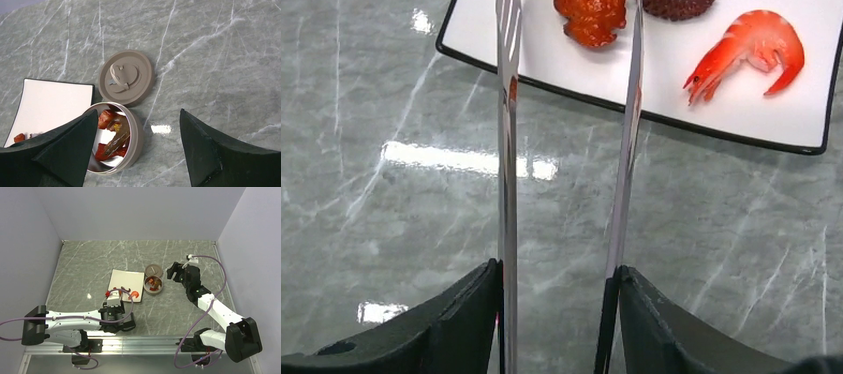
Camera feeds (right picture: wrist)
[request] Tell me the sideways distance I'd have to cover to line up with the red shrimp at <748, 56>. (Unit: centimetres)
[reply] Looks like 9.9 centimetres to the right.
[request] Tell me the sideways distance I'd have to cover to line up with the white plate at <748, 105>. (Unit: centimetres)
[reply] Looks like 9.9 centimetres to the right.
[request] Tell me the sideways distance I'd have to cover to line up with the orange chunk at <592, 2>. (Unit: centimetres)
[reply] Looks like 1.3 centimetres to the right.
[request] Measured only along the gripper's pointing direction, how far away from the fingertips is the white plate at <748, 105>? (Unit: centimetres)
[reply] Approx. 11.6 centimetres.
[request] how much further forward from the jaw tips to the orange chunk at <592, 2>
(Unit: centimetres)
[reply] The orange chunk at <592, 2> is 14.1 centimetres ahead.
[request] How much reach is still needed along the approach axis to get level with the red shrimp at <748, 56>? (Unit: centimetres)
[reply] Around 13.6 centimetres to go.
